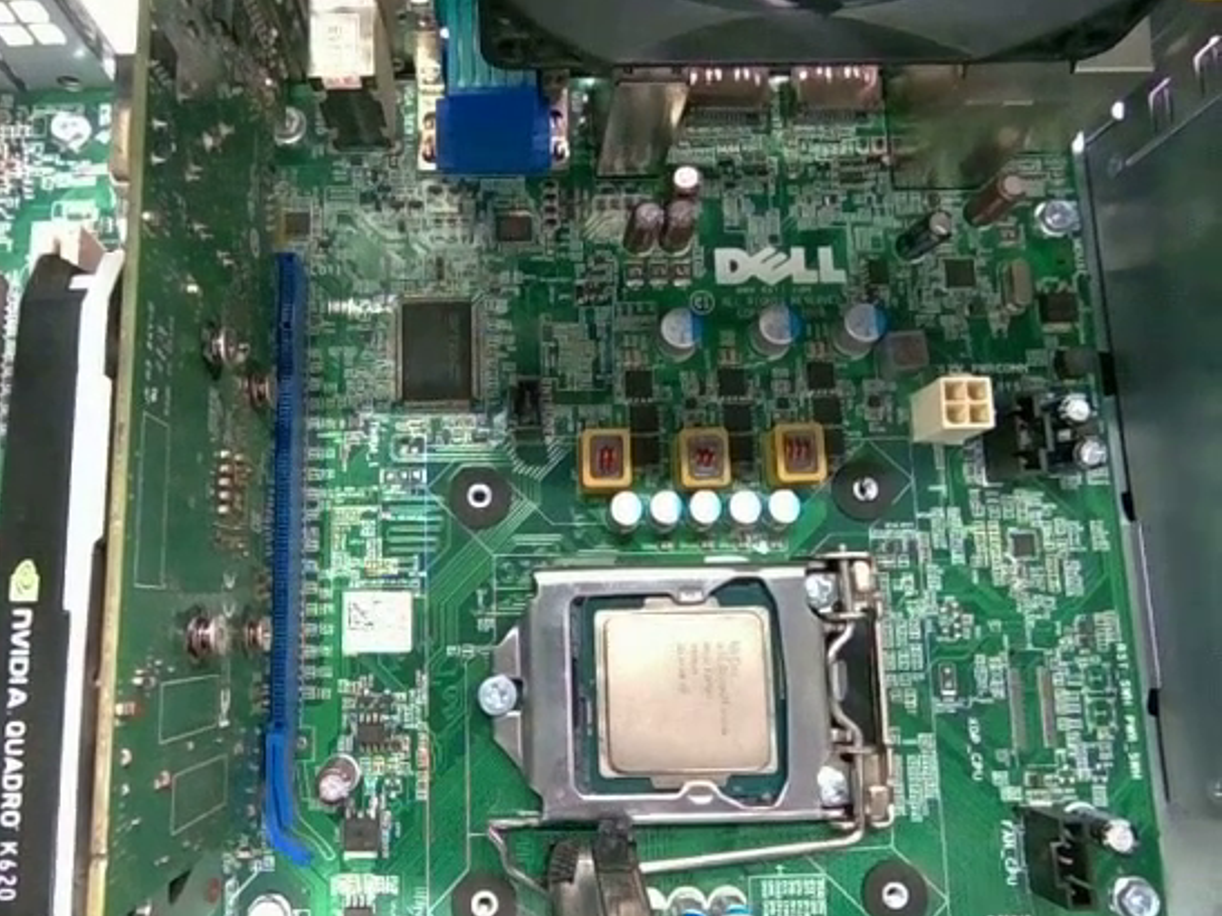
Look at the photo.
with the green motherboard at x=463, y=217 as reference, is the retention lever up or down in the image
Down
Does the cpu measure narrower than 4.5 centimeters? Yes or no?
Yes
Toward the cpu, does the green motherboard at x=463, y=217 need to move up or down in the image?
Down
Seen from the wrist camera, is moving the cpu toward the green motherboard at x=463, y=217 a move to the right or to the left?
Left
